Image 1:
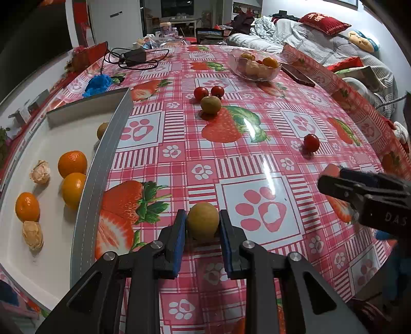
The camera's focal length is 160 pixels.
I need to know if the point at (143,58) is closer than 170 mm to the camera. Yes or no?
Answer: No
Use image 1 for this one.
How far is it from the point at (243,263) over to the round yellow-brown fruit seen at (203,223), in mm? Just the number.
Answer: 41
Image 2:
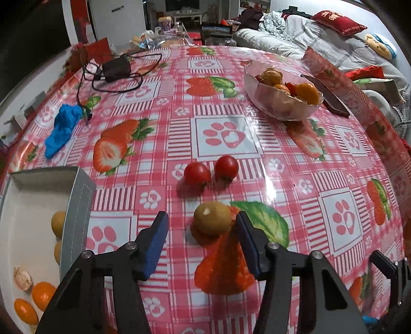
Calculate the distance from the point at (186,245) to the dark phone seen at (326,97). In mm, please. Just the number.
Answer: 397
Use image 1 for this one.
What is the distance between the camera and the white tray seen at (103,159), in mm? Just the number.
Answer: 134
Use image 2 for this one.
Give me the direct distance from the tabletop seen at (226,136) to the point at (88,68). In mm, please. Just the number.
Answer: 494
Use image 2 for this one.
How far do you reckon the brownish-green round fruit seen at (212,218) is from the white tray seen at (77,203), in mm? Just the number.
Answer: 117
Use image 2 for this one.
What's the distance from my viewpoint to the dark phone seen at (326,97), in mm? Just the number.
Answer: 240
